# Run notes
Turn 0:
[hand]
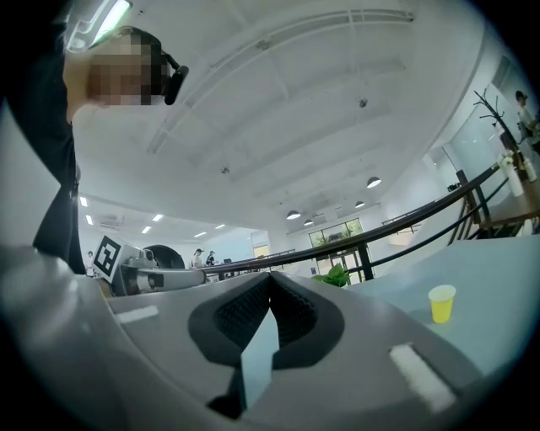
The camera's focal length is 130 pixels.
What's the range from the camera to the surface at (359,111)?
2.38 m

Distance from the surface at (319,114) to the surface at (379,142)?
2.86 m

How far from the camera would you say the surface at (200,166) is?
3.18 m

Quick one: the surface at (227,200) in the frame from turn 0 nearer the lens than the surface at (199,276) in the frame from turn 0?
no

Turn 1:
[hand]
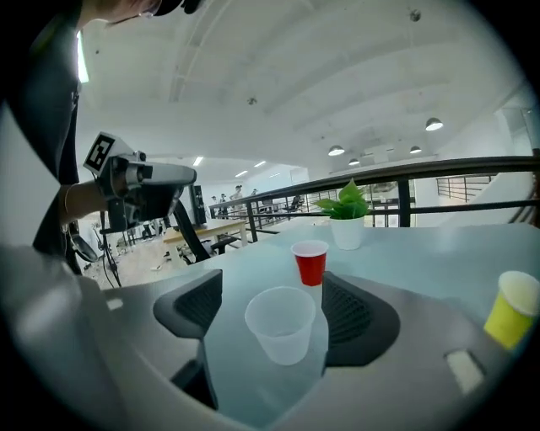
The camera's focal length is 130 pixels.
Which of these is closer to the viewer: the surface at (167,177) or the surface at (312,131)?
the surface at (167,177)

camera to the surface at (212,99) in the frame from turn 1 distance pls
2.40 m

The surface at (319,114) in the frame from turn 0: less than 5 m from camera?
yes

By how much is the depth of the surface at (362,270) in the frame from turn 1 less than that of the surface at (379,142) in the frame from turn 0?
3.12 m

